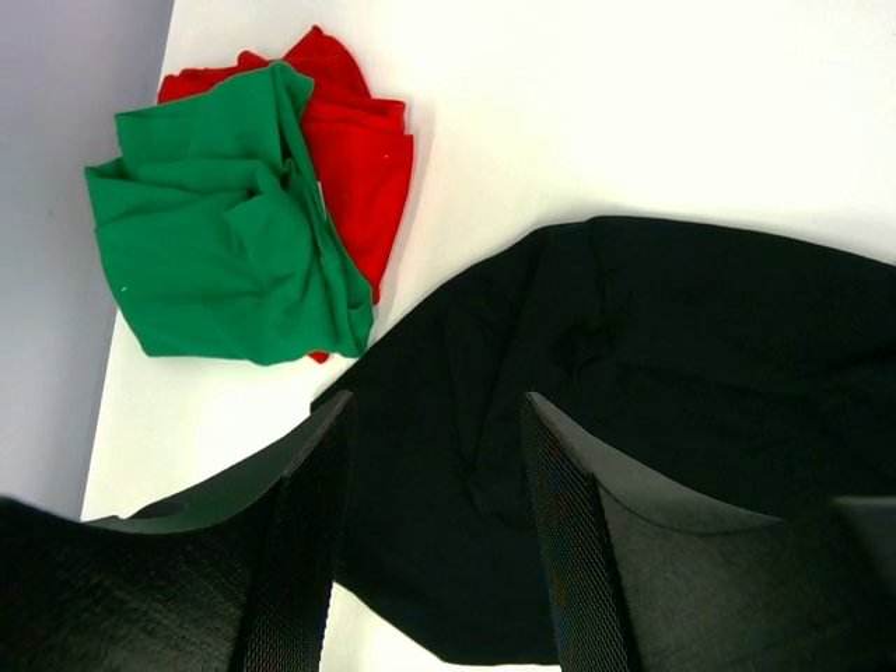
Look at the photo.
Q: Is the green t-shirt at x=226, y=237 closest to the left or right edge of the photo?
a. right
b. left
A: b.
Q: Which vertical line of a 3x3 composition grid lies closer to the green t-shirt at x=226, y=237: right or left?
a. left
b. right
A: a.
